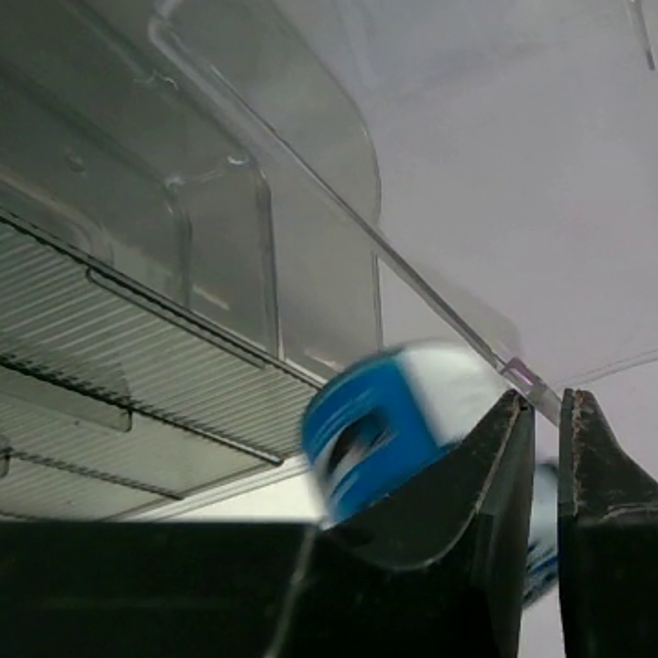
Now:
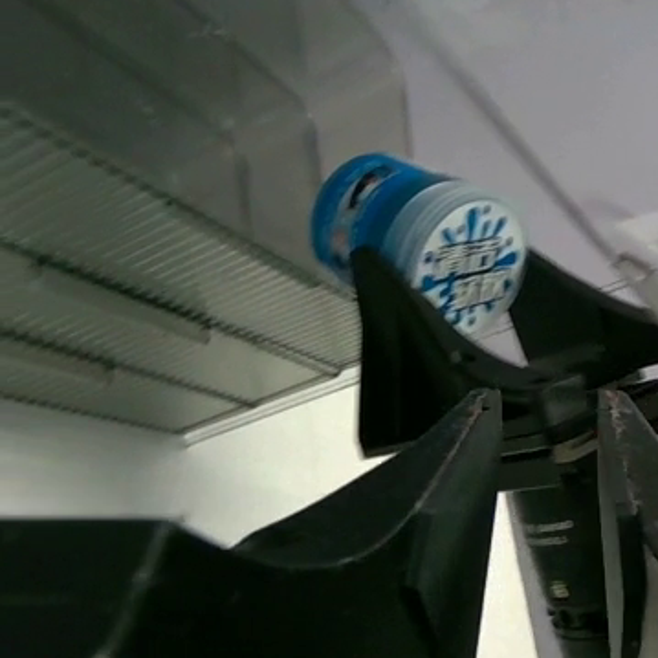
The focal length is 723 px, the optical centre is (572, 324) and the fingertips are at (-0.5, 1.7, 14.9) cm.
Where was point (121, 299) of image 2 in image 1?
[24, 380]
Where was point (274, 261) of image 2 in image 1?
[215, 338]
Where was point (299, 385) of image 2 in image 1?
[235, 475]
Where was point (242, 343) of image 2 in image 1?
[171, 430]
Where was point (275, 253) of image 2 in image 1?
[218, 330]
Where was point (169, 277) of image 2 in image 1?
[86, 355]
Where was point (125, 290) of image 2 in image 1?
[29, 370]
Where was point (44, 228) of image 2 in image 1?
out of view
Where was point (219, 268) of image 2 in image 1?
[148, 345]
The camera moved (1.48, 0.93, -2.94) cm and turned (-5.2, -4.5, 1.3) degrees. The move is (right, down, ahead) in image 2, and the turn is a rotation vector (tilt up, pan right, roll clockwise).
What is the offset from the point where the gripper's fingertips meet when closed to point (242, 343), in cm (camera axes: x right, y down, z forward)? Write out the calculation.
In image 1: (171, 430)
Lens distortion: small
Corrected for the turn = (171, 430) rotated by (5.2, 4.5, -1.3) degrees = (247, 369)
Disparity in y = 369 - 343 = 26 px
Pixels from centre = 369 - 324 = 45 px
Depth = (focal length * move down - pixels from centre * move ahead) / disparity = (723 * 0.93 - 45 * (-2.94)) / 26 = (672.39 - (-132.3)) / 26 = 804.69 / 26 = 30.9 cm
Right of the camera = (x - centre x) * depth / focal length = (242 - 572) * 30.9 / 723 = -14.1 cm
Down from the camera = (y - centre y) * depth / focal length = (343 - 324) * 30.9 / 723 = 0.8 cm
From the fingertips = (right, down, depth) - fingertips = (-14.1, 0.8, 30.9) - (-0.5, 1.7, 14.9) = (-13.6, -0.9, 16.0) cm
Between the fingers? no
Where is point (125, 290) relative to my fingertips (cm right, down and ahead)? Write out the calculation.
In image 1: (29, 370)
Lens distortion: small
Corrected for the turn = (29, 370) rotated by (5.2, 4.5, -1.3) degrees = (115, 315)
Disparity in y = 315 - 290 = 25 px
Pixels from centre = 315 - 324 = -9 px
Depth = (focal length * move down - pixels from centre * move ahead) / disparity = (723 * 0.93 - (-9) * (-2.94)) / 25 = (672.39 - 26.46) / 25 = 645.93 / 25 = 25.8 cm
Right of the camera ≈ -16.2 cm
Down from the camera ≈ -1.2 cm
From the fingertips = (right, down, depth) - fingertips = (-16.2, -1.2, 25.8) - (-0.5, 1.7, 14.9) = (-15.7, -2.9, 10.9) cm
Between the fingers? no
